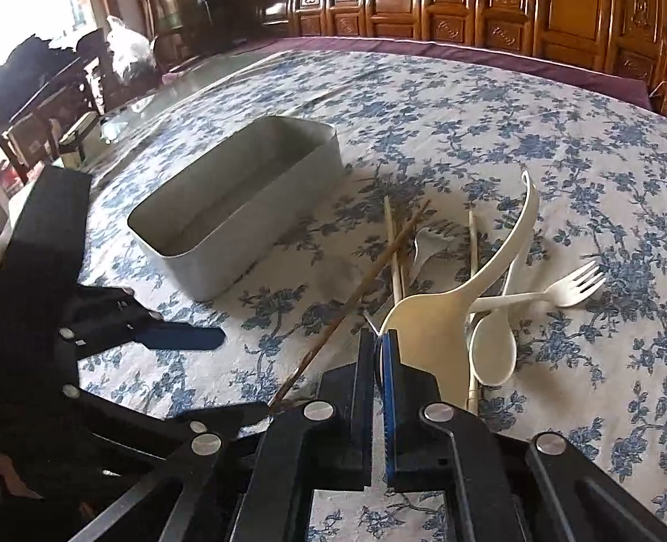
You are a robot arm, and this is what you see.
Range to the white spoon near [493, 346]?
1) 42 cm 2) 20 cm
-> 2) 20 cm
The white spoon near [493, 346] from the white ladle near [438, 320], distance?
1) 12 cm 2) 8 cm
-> 2) 8 cm
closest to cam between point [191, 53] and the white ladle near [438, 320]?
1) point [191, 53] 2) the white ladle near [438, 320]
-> 2) the white ladle near [438, 320]
